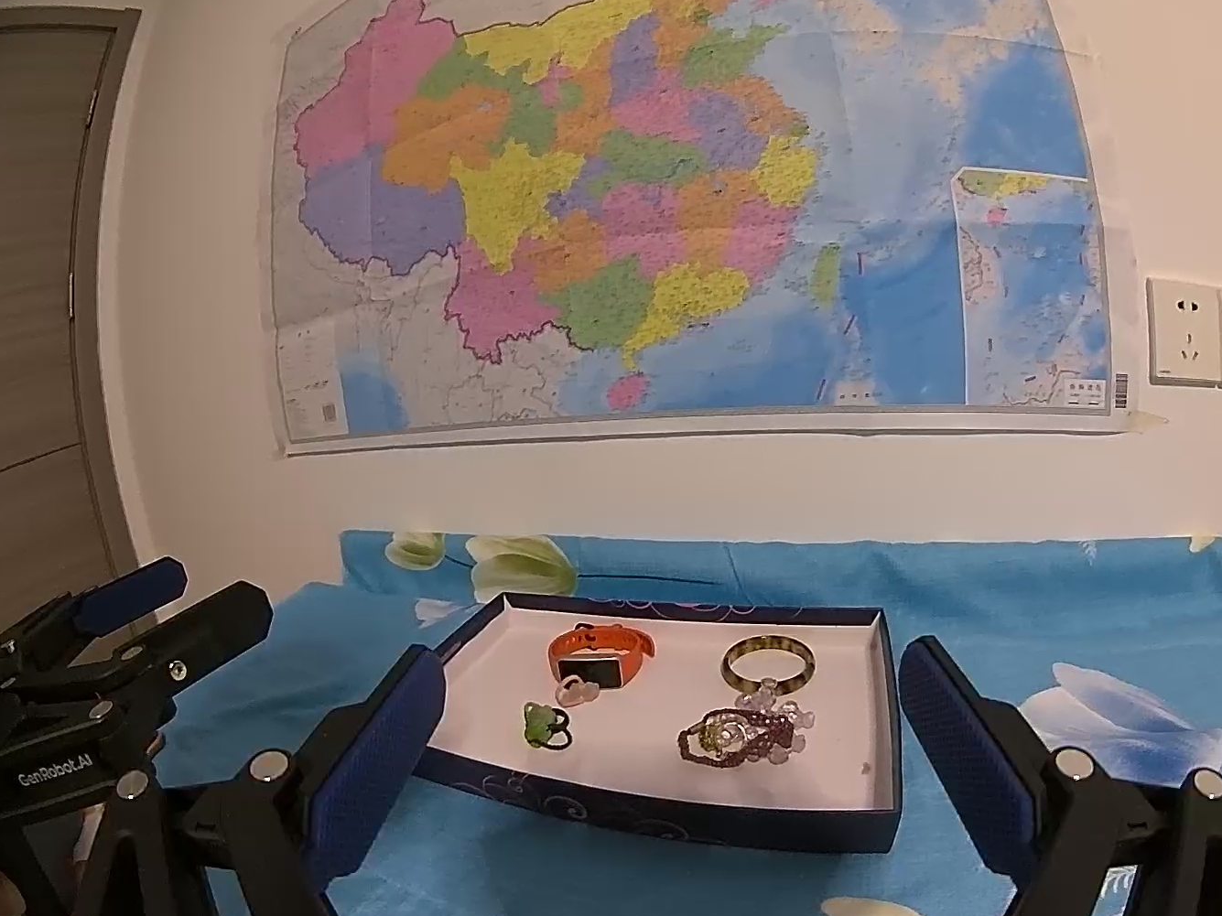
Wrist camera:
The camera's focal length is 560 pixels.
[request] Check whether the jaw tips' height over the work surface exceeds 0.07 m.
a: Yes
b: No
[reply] a: Yes
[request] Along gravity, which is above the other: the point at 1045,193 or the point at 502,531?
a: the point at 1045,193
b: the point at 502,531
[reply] a: the point at 1045,193
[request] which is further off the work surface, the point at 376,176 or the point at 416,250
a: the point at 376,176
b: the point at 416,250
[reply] a: the point at 376,176
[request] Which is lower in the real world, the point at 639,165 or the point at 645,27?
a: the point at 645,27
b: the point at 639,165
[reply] b: the point at 639,165
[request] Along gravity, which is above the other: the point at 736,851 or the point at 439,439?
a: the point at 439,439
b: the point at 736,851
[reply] a: the point at 439,439
